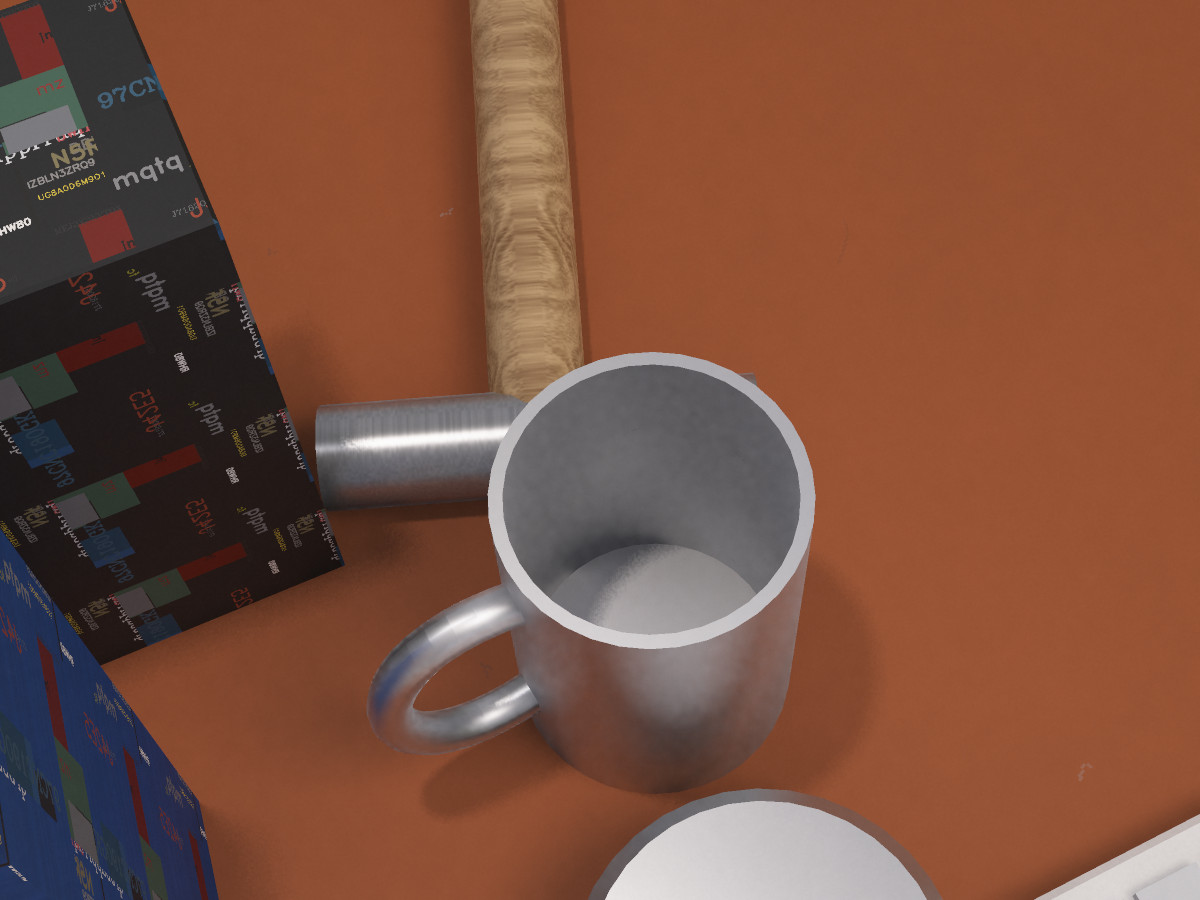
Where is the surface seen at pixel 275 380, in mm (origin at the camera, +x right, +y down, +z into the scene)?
(-68, -14, 420)

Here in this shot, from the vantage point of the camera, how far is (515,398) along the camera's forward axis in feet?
1.647

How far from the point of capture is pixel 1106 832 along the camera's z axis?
473 mm

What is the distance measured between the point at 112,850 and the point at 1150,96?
361 millimetres

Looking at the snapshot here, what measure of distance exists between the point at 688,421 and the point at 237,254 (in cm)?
16.9

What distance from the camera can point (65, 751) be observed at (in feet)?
1.128

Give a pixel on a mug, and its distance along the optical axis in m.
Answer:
(636, 548), 0.505 m

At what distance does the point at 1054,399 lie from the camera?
20.66 inches

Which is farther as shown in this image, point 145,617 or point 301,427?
point 301,427

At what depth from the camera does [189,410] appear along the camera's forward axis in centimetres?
41.6

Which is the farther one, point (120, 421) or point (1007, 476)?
point (1007, 476)

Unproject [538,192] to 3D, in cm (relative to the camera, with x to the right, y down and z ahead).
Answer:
(-1.6, -6.8, 52.9)

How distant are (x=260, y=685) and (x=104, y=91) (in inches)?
6.78

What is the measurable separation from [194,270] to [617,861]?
16.1 cm

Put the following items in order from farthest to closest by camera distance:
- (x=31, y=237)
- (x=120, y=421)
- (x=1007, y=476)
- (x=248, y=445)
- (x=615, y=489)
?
(x=1007, y=476)
(x=615, y=489)
(x=248, y=445)
(x=120, y=421)
(x=31, y=237)

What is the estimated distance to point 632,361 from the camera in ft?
1.387

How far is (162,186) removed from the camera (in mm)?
369

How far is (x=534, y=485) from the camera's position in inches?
17.40
